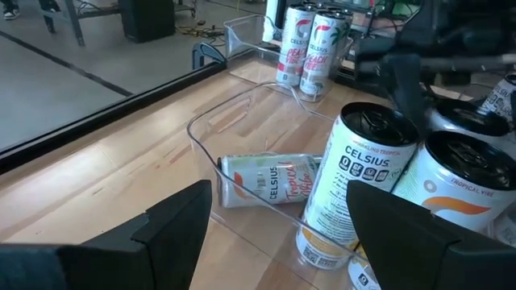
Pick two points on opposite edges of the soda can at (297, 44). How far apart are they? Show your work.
True span ≈ 5.3 cm
Opposite edges: (282, 41), (307, 47)
Apparent span = √((307 − 282)² + (47 − 41)²) = 26 px
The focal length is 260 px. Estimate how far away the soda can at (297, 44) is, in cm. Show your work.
Depth = focal length × true span ÷ apparent span = 260 × 5.3 ÷ 26 = 53.0 cm
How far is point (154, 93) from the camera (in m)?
0.47
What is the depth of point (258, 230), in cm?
28.5
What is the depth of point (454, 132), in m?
0.18
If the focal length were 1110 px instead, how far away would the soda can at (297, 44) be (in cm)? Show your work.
Depth = focal length × true span ÷ apparent span = 1110 × 5.3 ÷ 26 = 226.3 cm
